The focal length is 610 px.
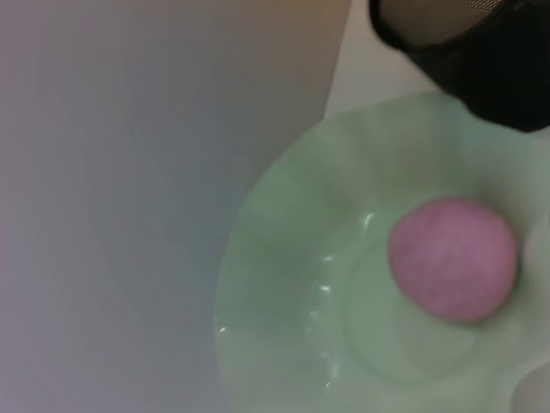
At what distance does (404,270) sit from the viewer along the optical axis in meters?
0.297

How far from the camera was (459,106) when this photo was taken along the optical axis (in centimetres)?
32.4

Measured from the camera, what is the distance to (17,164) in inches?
11.52

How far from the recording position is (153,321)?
0.357 meters

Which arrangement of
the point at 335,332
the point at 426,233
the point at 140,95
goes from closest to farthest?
1. the point at 426,233
2. the point at 140,95
3. the point at 335,332

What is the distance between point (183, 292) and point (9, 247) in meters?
0.111

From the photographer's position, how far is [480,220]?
0.974 feet

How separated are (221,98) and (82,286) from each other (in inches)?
5.61

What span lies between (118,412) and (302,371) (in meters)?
0.109

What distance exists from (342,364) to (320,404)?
2.7 cm

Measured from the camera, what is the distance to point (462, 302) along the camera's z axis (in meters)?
0.283

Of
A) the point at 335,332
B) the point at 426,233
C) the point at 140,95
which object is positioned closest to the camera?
the point at 426,233

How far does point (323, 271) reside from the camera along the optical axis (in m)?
0.393

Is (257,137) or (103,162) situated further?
(257,137)

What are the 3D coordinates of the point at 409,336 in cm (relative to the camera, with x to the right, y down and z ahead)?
(7.6, 7.4, 34.9)

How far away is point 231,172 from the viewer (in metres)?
0.393

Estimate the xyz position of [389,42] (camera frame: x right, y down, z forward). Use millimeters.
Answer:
(54, -78, 293)

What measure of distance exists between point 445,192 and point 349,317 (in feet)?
0.327

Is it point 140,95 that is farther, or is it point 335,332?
point 335,332

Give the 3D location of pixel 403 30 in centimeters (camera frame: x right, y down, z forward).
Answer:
(6.6, -9.0, 31.5)

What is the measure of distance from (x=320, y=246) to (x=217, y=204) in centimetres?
7.1

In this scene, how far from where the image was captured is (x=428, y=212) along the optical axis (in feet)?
1.012

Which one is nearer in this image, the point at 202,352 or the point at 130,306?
the point at 130,306
